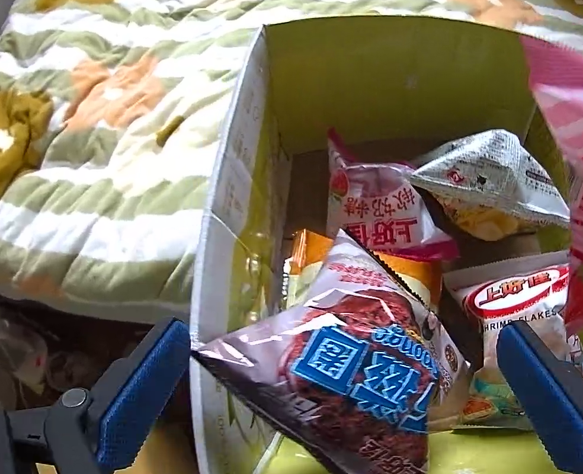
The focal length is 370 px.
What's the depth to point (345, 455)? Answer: About 11.7 cm from the camera.
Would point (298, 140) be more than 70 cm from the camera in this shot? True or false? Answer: False.
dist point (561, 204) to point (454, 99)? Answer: ~14.5 cm
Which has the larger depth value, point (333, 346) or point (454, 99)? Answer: Point (454, 99), it's more distant.
